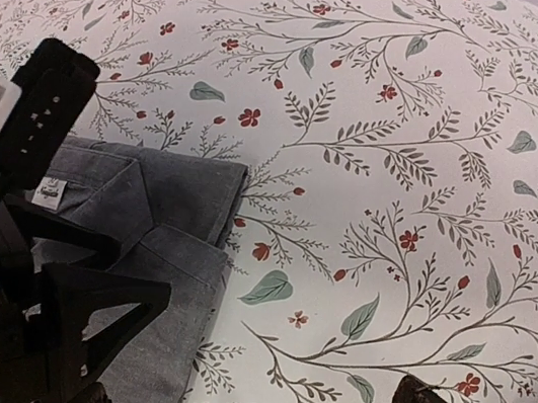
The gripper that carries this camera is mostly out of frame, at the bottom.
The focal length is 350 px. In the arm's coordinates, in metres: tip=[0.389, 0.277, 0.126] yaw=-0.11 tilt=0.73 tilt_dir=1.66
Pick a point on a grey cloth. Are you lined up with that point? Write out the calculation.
Grey cloth: pixel (165, 203)
Spot straight below the gripper: (283, 358)
Gap right in the image ≈ -0.074 m
Gap up in the image ≈ 0.102 m
Image right, in the arm's axes = (cos(yaw), sin(yaw)) = (cos(-0.11), sin(-0.11)) = (0.994, -0.110)
Image up, in the arm's axes = (-sin(yaw), cos(yaw)) = (0.110, 0.994)
Move = gap right · image right + gap up · image up = -0.074 · (0.994, -0.110) + 0.102 · (0.110, 0.994) = (-0.062, 0.110) m
New position = tip + move = (0.389, 0.277) + (-0.062, 0.110) = (0.327, 0.387) m
Distance to move = √((-0.062)² + 0.110²) = 0.126 m
Lined up (within 0.02 m)? 0.126 ≥ 0.02, so no
